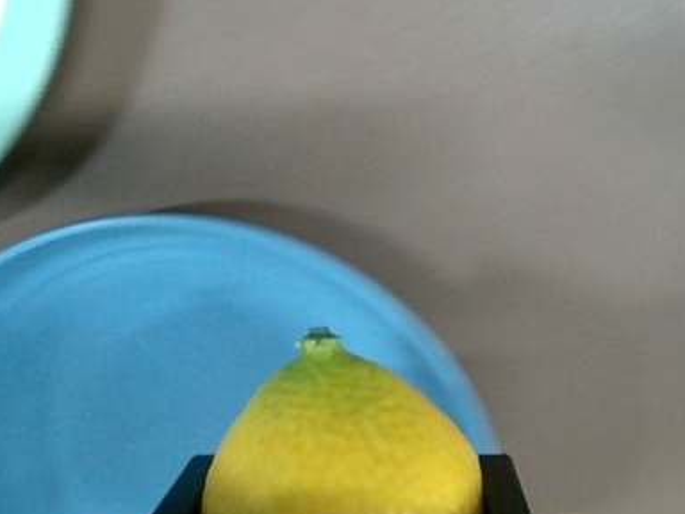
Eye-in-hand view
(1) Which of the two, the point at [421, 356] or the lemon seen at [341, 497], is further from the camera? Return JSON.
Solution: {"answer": "point at [421, 356]"}
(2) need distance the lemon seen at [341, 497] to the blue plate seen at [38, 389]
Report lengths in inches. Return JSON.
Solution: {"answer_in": 6.3}
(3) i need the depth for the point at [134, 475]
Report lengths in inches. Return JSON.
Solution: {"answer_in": 9.8}
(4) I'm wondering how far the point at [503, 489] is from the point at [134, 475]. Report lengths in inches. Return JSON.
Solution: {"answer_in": 6.2}
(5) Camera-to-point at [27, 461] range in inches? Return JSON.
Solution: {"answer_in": 10.0}
